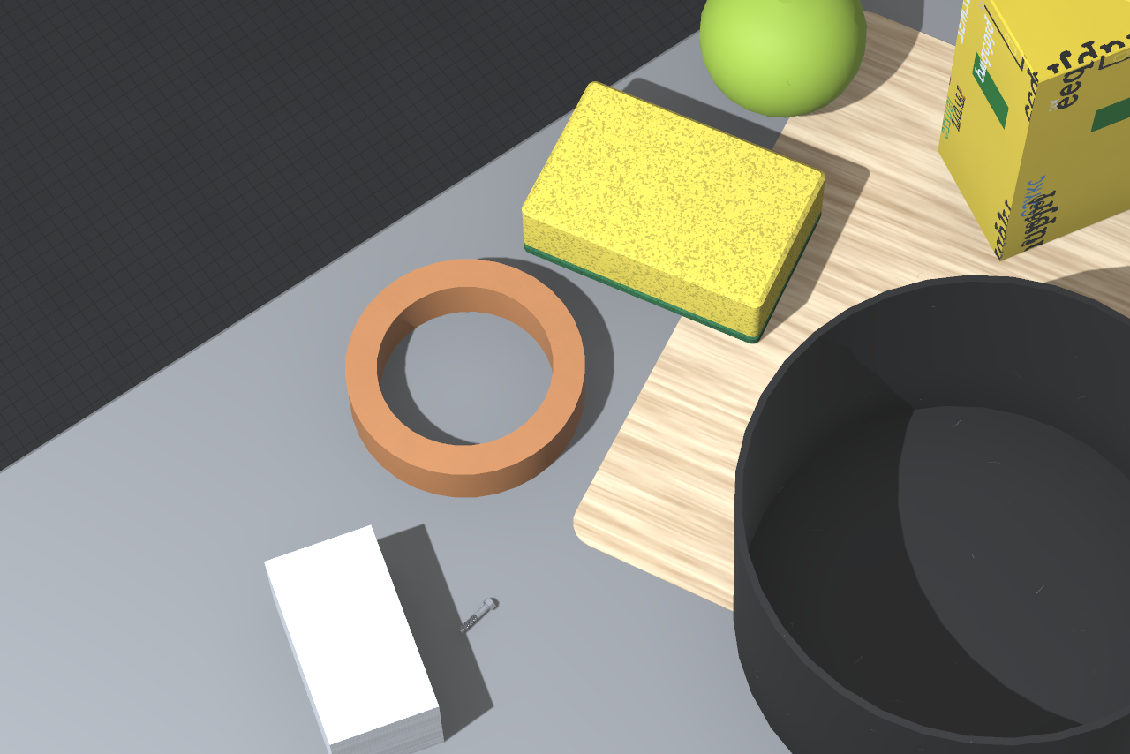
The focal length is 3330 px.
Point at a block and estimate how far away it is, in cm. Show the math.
Location: (355, 647)
Edge pixels: (299, 671), (410, 631)
Size in pixels = √((410 − 299)² + (671 − 631)²) = 118 px
Real size ≈ 4.8 cm
Distance from the camera = focal length × real size ÷ size in pixels = 3330 × 4.8 ÷ 118 = 135.5 cm
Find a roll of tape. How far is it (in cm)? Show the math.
Location: (454, 296)
Edge pixels: (345, 378), (584, 378)
Size in pixels = 584 − 345 = 239 px
Real size ≈ 10.3 cm
Distance from the camera = focal length × real size ÷ size in pixels = 3330 × 10.3 ÷ 239 = 143.5 cm
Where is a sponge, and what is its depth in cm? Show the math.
Location: (673, 211)
Edge pixels: (547, 159), (797, 262)
Size in pixels = √((797 − 547)² + (262 − 159)²) = 270 px
Real size ≈ 11.8 cm
Distance from the camera = focal length × real size ÷ size in pixels = 3330 × 11.8 ÷ 270 = 145.5 cm
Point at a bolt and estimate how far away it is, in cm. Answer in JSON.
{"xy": [478, 614], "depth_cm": 140.0}
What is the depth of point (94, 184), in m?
2.478
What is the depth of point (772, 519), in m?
1.416
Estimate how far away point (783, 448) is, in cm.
138.8
